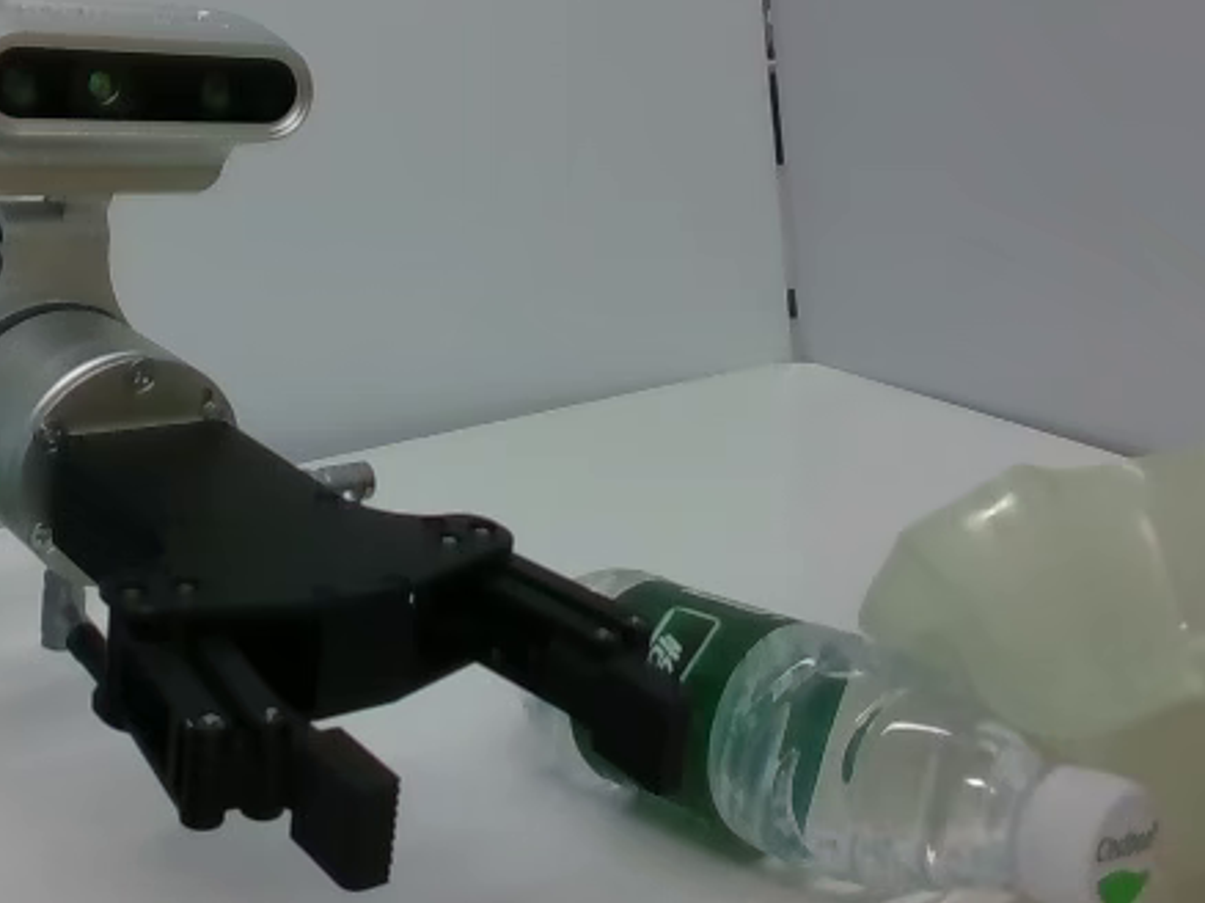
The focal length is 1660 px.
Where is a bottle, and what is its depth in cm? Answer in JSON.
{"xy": [854, 772], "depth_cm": 39.9}
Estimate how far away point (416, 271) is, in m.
0.896
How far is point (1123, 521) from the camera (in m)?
0.530
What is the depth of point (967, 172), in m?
0.790
